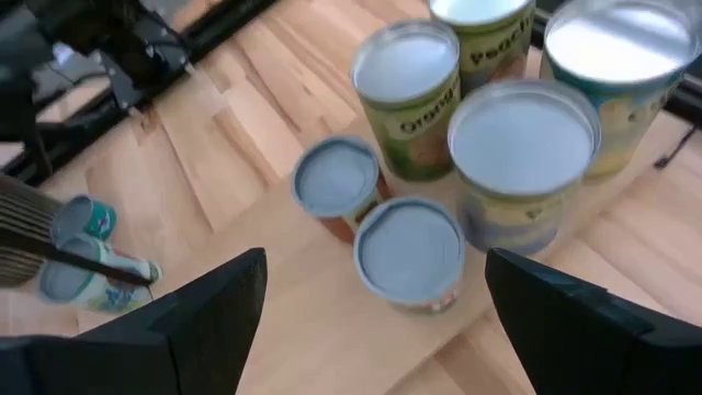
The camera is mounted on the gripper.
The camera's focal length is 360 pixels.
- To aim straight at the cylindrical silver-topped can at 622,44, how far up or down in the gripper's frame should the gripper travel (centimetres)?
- About 6.7 cm up.
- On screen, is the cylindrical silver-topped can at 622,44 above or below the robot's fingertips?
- The cylindrical silver-topped can at 622,44 appears above the robot's fingertips in the image.
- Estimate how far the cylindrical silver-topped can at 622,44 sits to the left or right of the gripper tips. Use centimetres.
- 12.9 cm to the right, roughly.
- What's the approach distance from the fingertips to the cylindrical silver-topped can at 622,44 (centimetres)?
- That'd be 10.0 cm.
